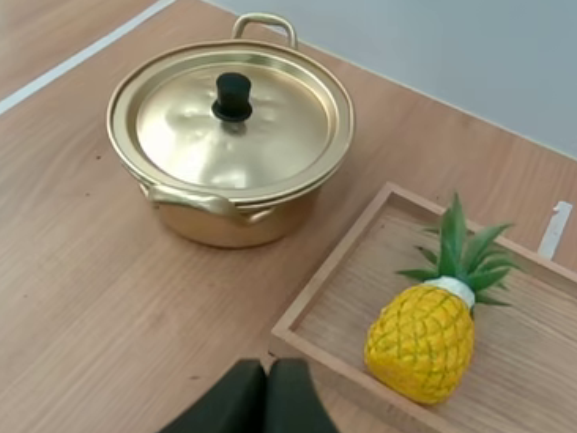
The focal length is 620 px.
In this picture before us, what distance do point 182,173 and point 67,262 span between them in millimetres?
109

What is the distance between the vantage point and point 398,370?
1.094 feet

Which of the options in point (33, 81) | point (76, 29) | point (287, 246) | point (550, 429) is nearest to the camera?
point (550, 429)

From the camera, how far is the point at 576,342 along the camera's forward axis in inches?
15.62

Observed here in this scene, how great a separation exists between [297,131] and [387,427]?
0.665ft

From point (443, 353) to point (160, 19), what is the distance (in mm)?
464

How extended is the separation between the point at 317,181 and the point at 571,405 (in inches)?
8.38

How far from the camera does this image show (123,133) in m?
0.418

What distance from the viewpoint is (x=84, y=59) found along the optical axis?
585 mm

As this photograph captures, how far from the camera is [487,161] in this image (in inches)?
20.54

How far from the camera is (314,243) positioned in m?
0.454

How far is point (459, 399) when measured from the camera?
36.8cm

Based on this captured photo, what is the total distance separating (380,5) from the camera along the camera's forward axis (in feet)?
1.787

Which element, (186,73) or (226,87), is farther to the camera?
(186,73)

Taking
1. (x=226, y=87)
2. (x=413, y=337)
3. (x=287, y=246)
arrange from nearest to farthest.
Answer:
(x=413, y=337), (x=226, y=87), (x=287, y=246)

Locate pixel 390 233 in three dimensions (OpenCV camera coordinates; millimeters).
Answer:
(76, 13, 451)

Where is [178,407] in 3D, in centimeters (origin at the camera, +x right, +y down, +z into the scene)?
(-6.4, 11.3, 36.9)

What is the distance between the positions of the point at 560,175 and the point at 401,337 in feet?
0.886

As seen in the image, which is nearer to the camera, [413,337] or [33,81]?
[413,337]

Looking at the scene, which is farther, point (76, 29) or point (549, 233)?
point (76, 29)

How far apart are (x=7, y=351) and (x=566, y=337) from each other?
359 millimetres

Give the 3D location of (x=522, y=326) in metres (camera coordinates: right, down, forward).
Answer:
(0.159, 0.075, 0.404)

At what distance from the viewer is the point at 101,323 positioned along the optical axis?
0.404 metres
